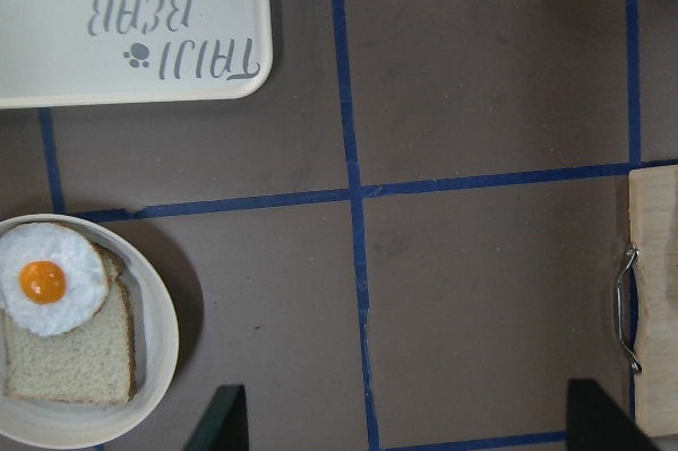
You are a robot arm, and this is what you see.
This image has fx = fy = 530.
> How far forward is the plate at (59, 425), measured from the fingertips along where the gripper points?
Around 275 millimetres to go.
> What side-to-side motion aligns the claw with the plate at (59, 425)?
From here, 277 millimetres left.
